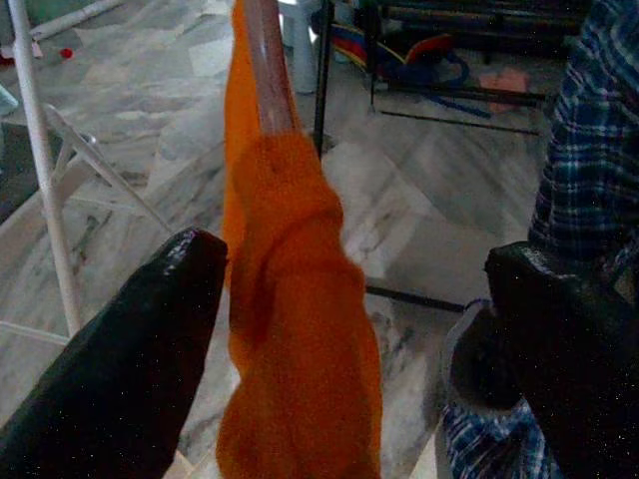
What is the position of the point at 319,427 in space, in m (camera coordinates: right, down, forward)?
(0.000, 0.034, 0.072)

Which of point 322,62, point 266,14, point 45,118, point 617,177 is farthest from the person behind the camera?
point 322,62

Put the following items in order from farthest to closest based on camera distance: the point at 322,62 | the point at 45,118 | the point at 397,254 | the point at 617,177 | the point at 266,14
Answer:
the point at 397,254 → the point at 322,62 → the point at 45,118 → the point at 617,177 → the point at 266,14

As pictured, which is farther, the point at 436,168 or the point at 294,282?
the point at 436,168

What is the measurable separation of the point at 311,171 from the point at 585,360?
0.228ft

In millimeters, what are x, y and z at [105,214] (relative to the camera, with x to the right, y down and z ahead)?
(-543, -51, 1027)

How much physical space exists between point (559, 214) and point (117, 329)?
1.208 feet

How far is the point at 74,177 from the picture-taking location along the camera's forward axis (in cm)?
59.9

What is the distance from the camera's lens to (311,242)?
0.091 metres

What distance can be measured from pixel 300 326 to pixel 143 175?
3.750 feet

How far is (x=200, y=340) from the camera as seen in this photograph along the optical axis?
0.080 metres

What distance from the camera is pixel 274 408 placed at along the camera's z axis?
79 millimetres

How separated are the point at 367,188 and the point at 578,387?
975mm

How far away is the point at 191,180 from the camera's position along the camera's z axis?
108.5 centimetres

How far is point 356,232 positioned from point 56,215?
1.960 ft

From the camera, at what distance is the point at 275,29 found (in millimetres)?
117

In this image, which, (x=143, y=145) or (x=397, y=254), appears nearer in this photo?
(x=397, y=254)

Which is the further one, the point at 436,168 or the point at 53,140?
the point at 436,168

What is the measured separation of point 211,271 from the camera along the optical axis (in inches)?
3.39

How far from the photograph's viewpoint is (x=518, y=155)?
3.506 feet

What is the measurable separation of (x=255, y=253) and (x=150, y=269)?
0.085 feet

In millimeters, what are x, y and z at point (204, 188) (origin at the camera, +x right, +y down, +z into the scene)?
(-303, -121, 1066)

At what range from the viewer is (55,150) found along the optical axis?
0.584 m
